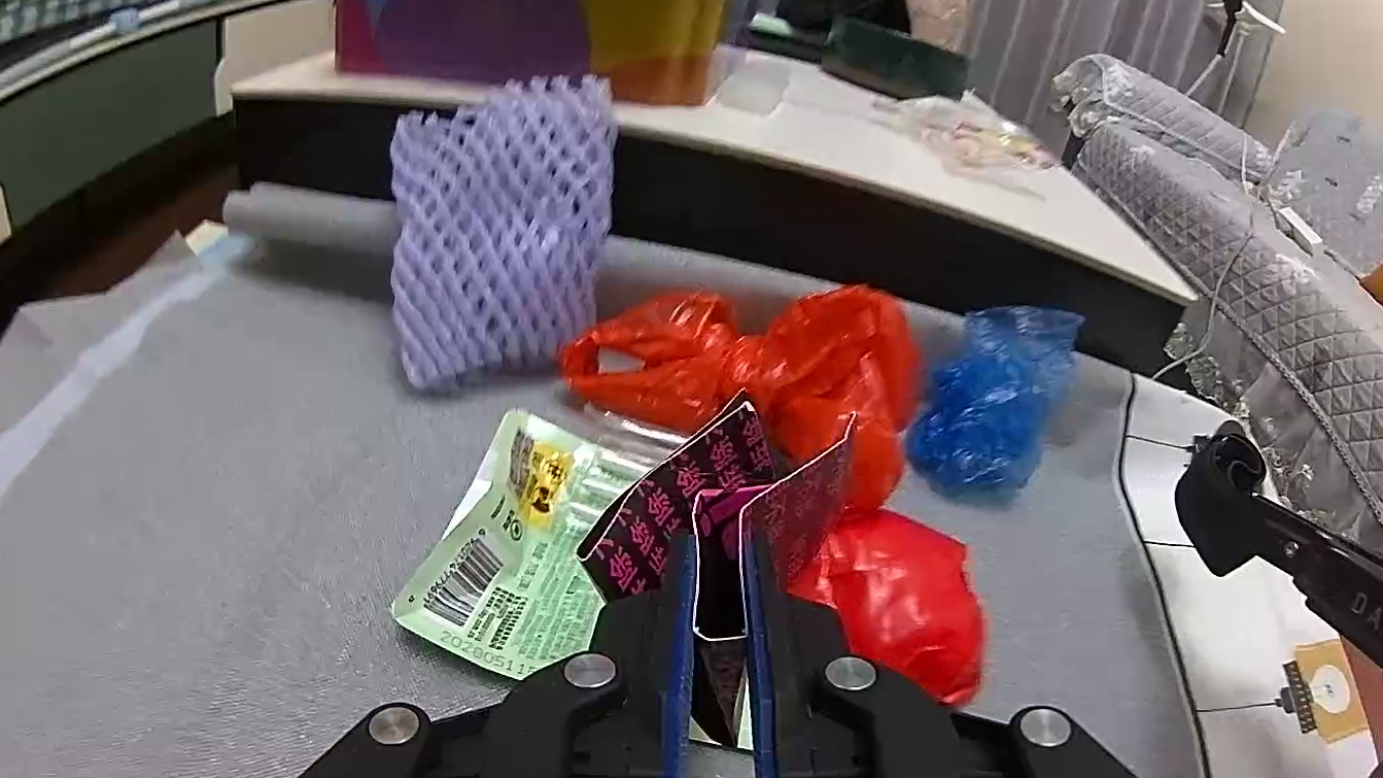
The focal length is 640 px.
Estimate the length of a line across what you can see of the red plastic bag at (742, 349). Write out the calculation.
Actual span: about 11.8 cm
Edges: (637, 307), (911, 417)
Apparent span = sqrt((911 - 637)^2 + (417 - 307)^2) = 295 px
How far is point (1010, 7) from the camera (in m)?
1.649
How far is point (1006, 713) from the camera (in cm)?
18.4
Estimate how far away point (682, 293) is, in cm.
27.5
